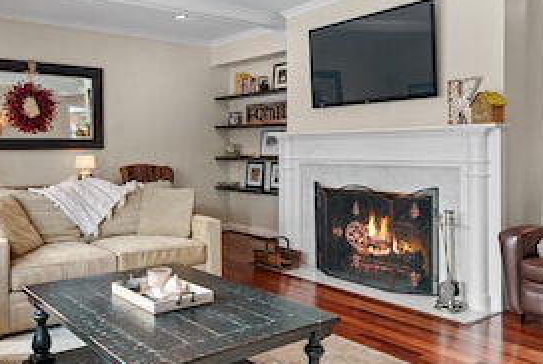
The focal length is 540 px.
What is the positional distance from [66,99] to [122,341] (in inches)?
166

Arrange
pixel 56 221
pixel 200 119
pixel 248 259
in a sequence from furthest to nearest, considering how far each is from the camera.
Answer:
pixel 200 119
pixel 248 259
pixel 56 221

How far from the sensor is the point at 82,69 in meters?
5.61

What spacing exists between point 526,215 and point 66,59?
452 centimetres

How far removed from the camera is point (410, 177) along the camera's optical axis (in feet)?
14.1

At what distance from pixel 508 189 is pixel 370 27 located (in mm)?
1650

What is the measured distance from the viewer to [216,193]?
6.99 meters

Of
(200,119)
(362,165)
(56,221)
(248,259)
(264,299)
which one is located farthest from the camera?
(200,119)

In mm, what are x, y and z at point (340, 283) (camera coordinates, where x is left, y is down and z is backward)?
(-532, 819, -4561)

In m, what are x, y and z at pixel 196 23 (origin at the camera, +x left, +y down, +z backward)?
(0.84, -1.73, -5.71)

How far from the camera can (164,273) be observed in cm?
253

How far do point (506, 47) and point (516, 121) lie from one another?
0.53 m

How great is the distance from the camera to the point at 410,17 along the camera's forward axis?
4.24 metres

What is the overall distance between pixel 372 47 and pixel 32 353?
11.1 ft

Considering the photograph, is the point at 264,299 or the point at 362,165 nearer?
the point at 264,299

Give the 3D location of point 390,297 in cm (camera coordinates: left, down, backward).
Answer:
(-85, 85, -419)

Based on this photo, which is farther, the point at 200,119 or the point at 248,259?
the point at 200,119

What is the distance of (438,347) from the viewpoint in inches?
126

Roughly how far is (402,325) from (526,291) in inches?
30.5

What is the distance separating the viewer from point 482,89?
3935 millimetres

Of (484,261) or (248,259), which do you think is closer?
(484,261)

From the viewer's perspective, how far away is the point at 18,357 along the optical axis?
2779 mm

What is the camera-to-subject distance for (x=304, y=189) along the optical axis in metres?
5.10
